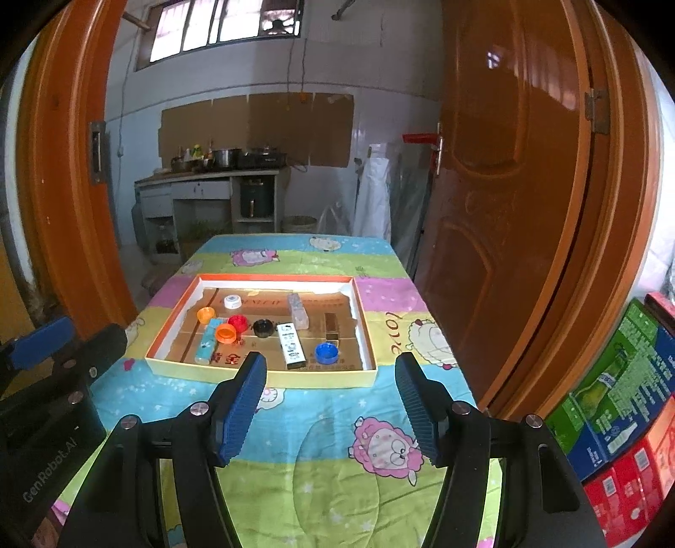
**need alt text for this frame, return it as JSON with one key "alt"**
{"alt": "Black gripper fingers in front of a shallow box of small colourful items on a cloth with cartoon sheep, with a doorway and kitchen counter behind"}

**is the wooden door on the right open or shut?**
Open

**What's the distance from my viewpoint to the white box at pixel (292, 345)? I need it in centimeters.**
In camera coordinates, the white box at pixel (292, 345) has a depth of 34 cm.

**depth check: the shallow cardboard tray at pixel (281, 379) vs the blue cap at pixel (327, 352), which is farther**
Between the shallow cardboard tray at pixel (281, 379) and the blue cap at pixel (327, 352), the one lying at greater depth is the blue cap.

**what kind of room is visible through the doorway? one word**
Kitchen

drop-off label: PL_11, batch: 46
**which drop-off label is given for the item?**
The drop-off label is PL_11.

